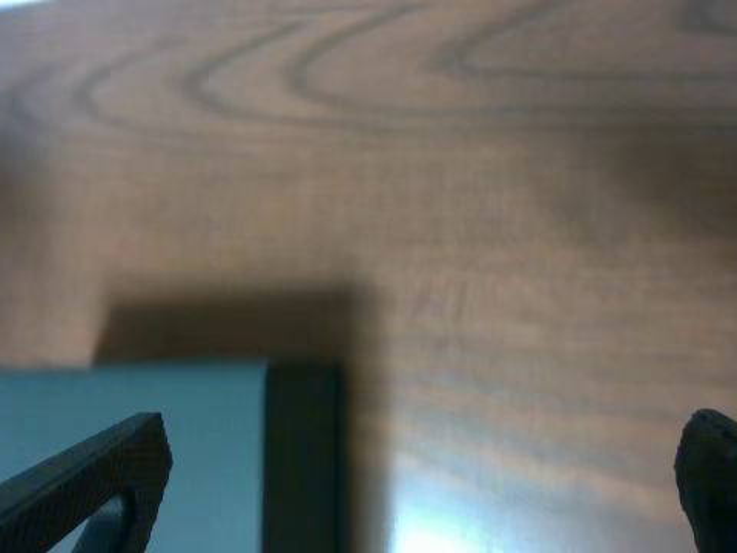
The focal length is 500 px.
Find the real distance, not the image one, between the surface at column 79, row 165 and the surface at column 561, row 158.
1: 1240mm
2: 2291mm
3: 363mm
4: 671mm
3

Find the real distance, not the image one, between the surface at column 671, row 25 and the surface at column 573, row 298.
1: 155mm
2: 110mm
1

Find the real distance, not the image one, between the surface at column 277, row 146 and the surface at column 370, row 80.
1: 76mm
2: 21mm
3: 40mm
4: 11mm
1

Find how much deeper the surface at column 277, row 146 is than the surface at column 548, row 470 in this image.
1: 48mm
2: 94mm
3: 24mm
2

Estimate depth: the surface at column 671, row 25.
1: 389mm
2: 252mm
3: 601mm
2

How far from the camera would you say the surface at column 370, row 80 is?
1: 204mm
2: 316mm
2

